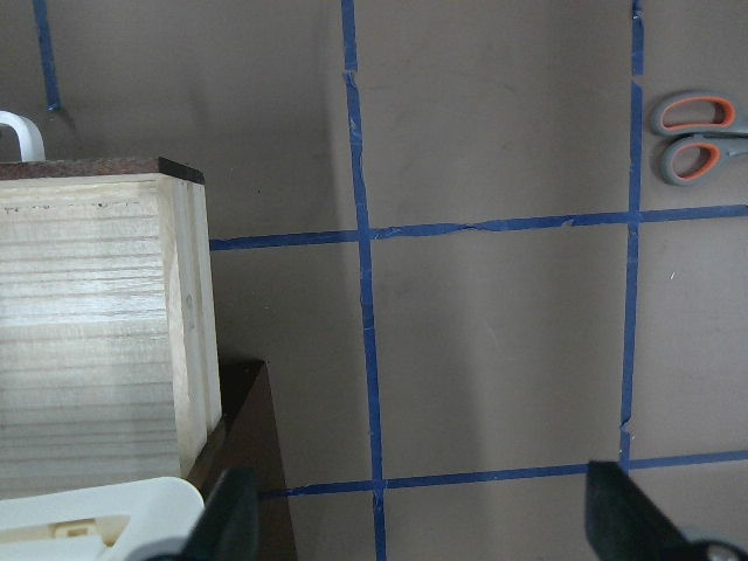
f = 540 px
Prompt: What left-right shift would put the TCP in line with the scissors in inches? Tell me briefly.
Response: For the scissors: 10.8 inches to the right.

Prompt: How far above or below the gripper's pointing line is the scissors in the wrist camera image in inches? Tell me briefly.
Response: Around 5.6 inches up, I think.

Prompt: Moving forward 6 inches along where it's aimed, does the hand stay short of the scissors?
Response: Yes

